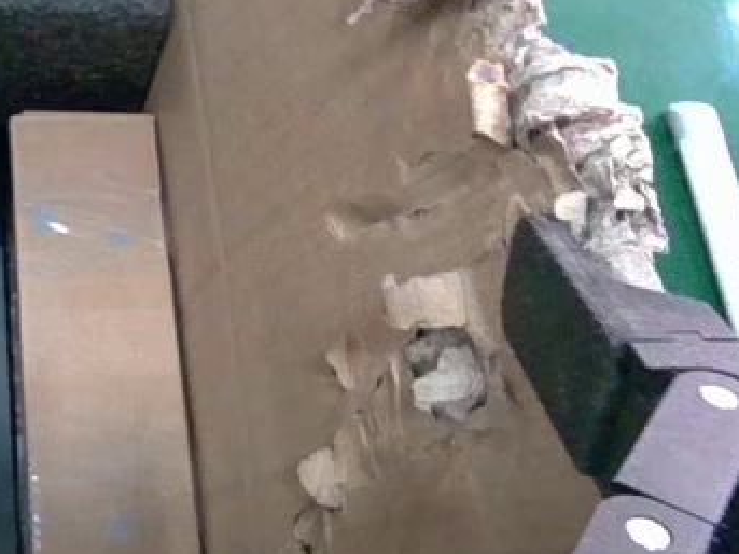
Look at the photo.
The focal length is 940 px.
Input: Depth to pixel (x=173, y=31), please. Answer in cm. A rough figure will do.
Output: That's 33cm.
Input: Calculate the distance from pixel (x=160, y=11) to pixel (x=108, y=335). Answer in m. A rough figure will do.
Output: Best guess: 0.12m.
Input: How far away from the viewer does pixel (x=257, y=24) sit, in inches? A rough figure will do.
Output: Roughly 11in from the viewpoint.
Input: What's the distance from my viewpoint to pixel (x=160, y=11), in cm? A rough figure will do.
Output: That's 32cm.
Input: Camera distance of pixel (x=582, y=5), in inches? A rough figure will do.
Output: It's roughly 56in from the lens.
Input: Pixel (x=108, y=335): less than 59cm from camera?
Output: Yes
